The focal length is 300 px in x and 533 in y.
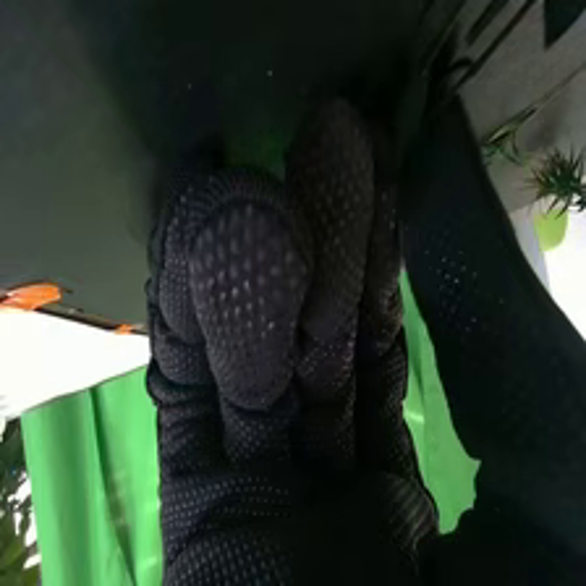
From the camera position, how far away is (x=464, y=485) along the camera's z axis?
3.721ft

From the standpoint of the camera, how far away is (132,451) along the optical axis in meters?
1.152

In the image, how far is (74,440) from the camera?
114.5 cm

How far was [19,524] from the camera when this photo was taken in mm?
2262

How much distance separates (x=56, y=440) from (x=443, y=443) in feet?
5.002

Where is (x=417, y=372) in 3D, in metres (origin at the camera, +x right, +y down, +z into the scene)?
(0.530, 0.201, 1.288)

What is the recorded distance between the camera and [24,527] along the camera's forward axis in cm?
228.4

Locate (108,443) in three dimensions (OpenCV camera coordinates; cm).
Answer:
(-73.2, 33.5, 114.5)

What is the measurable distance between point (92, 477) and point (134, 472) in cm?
15.5

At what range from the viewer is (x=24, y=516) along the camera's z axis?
2.298m

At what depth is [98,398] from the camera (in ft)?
3.791

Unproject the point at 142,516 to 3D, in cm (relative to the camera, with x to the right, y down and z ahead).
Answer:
(-59.4, 49.2, 113.6)

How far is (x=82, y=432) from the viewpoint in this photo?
114.9 cm

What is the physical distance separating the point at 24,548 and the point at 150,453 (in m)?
2.011

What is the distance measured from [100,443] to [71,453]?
11.4 centimetres

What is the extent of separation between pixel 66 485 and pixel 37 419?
17.3cm

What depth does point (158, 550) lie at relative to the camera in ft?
3.726
